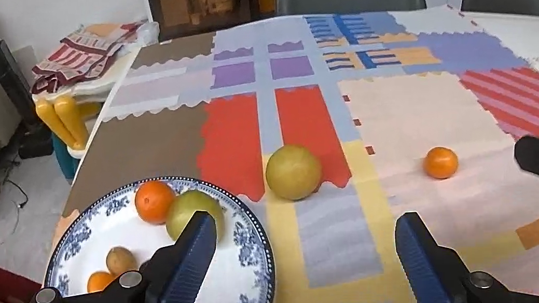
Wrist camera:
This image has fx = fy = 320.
> Teleop here, how wide is the green fruit at (293, 169) so I can set the jaws?
48 mm
> What distance separates the green fruit at (293, 169) from the large orange at (154, 197)?
125 mm
